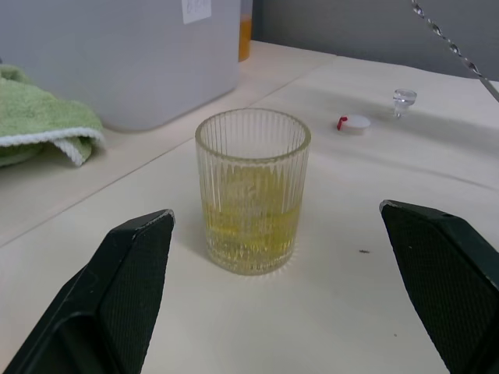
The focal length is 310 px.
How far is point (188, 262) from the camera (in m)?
0.222
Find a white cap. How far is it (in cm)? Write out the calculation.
Location: (351, 124)
Endpoints: (339, 121), (368, 127)
Span in pixels = √((368 − 339)² + (127 − 121)²) = 30 px
Actual span ≈ 3.6 cm
Depth = focal length × actual span ÷ span in pixels = 310 × 3.6 ÷ 30 = 37.2 cm
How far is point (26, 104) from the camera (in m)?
0.290
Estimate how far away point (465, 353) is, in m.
0.063
